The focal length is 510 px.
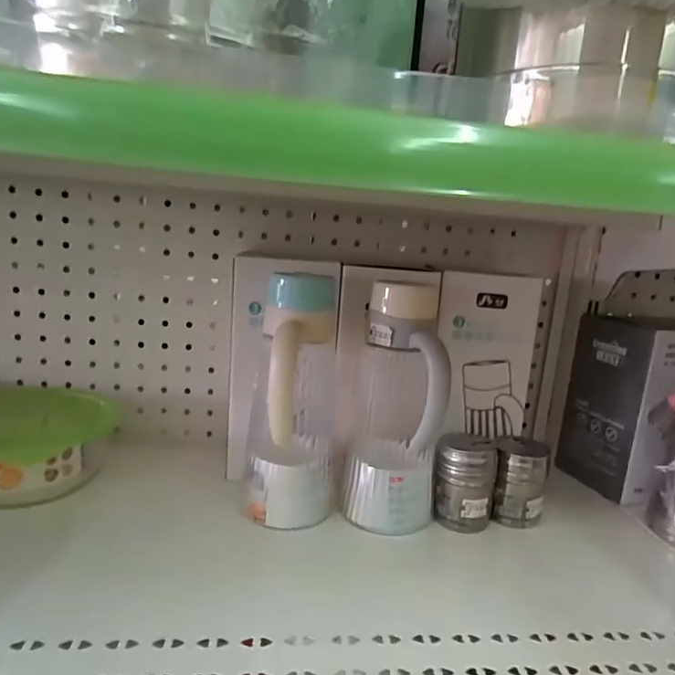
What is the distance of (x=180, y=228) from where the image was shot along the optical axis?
0.539m

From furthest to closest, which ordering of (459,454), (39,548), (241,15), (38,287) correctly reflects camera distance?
(38,287) > (459,454) > (39,548) > (241,15)

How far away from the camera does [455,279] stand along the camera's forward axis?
0.469 m

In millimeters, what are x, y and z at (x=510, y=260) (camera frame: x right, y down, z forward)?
(195, -86, 574)

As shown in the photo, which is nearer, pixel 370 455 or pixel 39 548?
pixel 39 548

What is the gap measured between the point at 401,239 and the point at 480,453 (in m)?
0.250

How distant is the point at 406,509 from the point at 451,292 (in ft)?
0.643

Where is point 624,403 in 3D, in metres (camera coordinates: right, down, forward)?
(0.279, 0.064, 0.492)

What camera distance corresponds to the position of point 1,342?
543 millimetres

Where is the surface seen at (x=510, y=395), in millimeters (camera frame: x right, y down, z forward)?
(167, 56, 491)

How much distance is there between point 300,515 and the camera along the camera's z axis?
417mm

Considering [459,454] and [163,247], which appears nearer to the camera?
[459,454]

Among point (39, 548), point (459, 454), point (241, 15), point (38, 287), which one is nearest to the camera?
point (241, 15)

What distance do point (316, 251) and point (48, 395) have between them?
0.317 metres

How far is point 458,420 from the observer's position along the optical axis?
49.0 cm

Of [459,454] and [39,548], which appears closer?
[39,548]

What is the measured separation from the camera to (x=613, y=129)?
0.251m

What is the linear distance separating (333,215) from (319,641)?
0.397m

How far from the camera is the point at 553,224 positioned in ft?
1.826

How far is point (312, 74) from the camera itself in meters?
0.242

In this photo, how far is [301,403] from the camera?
0.447 m

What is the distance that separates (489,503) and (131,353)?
0.392 metres

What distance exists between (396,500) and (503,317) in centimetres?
19.7
